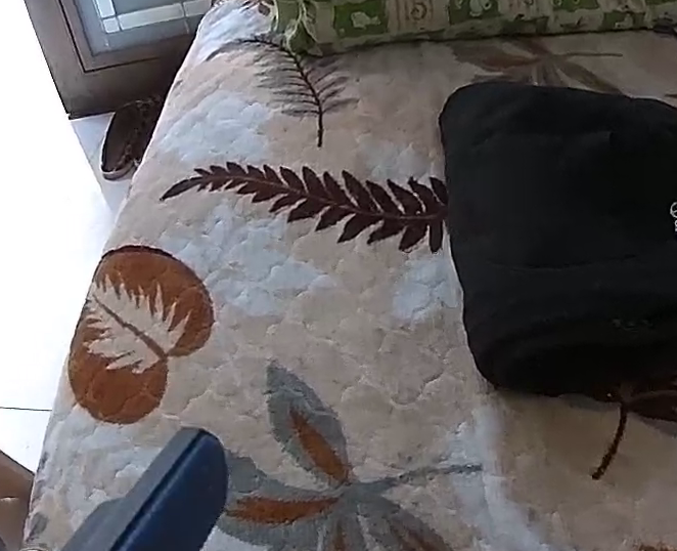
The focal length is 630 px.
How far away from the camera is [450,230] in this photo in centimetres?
34.0

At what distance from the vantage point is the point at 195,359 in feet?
1.139

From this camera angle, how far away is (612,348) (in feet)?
0.906

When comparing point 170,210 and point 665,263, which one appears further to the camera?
point 170,210

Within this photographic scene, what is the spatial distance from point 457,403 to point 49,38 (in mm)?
1397

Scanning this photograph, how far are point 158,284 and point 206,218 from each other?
0.190 ft

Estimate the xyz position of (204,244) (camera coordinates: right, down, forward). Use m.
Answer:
(-0.089, -0.019, 0.406)

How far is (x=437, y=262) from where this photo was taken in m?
0.363

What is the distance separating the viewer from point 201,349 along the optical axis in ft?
1.151

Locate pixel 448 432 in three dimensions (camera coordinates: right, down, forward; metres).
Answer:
(0.051, 0.076, 0.293)

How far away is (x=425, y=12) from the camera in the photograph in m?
0.487

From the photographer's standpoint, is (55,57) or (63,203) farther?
(55,57)

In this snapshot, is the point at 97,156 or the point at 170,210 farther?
the point at 97,156

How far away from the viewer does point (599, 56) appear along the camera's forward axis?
1.581 ft

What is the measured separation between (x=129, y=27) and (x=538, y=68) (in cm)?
111.8

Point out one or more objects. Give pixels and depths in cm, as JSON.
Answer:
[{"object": "leaf-patterned bedspread", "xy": [391, 518], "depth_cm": 27.0}]

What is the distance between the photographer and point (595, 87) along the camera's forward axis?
450 mm

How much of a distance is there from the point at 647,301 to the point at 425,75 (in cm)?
27.8
